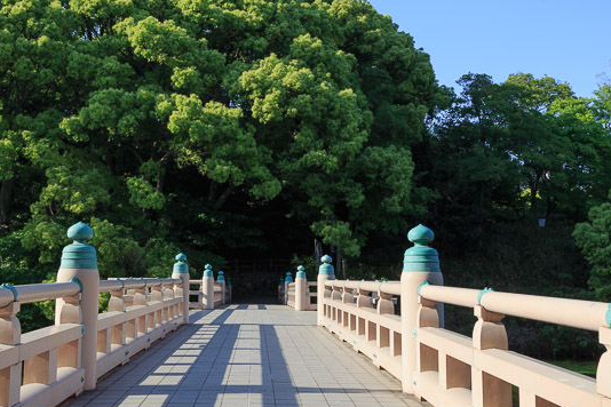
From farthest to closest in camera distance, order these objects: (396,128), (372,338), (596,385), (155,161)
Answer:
(396,128)
(155,161)
(372,338)
(596,385)

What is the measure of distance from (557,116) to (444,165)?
8725 millimetres

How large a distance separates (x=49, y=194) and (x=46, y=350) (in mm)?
14849

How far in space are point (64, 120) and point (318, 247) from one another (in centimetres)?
1088

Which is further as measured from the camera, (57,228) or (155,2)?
(155,2)

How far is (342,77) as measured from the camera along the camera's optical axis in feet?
79.5

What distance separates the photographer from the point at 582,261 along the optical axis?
94.4ft

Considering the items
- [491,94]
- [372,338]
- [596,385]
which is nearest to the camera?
[596,385]

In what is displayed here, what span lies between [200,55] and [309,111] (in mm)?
4135

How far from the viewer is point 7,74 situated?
20206 millimetres

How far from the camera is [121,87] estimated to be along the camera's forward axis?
20.8m

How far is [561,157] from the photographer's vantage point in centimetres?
3144

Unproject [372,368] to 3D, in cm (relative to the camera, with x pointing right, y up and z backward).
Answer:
(76, -192, -779)

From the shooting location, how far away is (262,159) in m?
22.1

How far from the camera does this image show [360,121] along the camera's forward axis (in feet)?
75.0

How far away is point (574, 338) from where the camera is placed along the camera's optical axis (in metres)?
24.0

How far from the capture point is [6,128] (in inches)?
758

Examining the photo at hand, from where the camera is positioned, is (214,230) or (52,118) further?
(214,230)

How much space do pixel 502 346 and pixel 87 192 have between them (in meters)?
16.6

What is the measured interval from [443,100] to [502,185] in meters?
5.20

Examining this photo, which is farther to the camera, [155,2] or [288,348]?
[155,2]

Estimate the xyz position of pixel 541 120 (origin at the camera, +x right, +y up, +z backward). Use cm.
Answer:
(1102, 393, -3184)

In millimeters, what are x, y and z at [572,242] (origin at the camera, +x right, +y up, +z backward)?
(11498, -1678, -29610)
